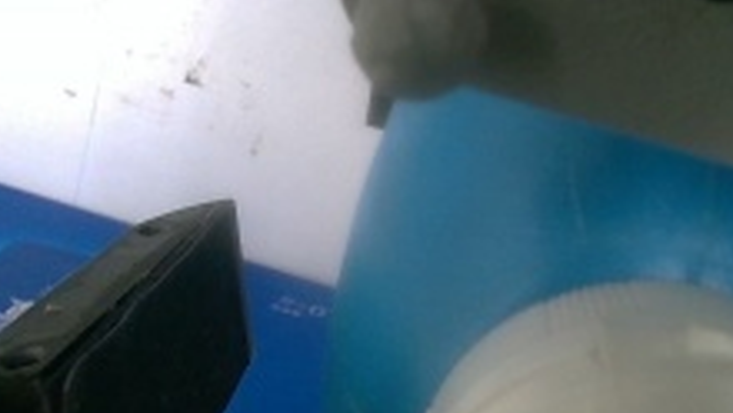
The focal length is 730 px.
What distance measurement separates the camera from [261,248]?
372mm

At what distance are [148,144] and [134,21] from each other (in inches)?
2.26

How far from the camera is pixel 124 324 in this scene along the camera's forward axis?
0.250 feet

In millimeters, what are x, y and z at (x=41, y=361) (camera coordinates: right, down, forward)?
(-27, 13, 68)

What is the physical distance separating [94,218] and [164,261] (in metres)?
0.304

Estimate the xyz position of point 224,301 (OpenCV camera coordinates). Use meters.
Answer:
(-0.018, 0.012, 0.098)

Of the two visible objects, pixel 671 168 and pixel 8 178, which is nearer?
pixel 671 168

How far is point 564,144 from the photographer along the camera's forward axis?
76 millimetres

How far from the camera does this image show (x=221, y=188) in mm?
366

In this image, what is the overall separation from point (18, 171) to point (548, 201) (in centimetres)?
35.7

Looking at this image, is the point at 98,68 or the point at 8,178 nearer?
the point at 98,68

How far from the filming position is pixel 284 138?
13.86 inches

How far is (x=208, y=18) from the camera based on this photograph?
341 millimetres

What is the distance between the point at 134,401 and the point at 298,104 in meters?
0.276

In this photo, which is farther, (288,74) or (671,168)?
(288,74)

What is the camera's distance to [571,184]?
7.4cm

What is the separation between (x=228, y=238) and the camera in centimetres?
10.0

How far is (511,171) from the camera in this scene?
7.8 centimetres

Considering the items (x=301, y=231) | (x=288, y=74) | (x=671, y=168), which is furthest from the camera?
(x=301, y=231)

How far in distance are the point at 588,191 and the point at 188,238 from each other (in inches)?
1.88

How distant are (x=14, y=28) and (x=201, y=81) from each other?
0.284ft

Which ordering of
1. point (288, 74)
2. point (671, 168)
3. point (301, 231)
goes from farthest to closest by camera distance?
point (301, 231) → point (288, 74) → point (671, 168)

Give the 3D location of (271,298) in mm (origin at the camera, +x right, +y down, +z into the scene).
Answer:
(-41, 42, 345)
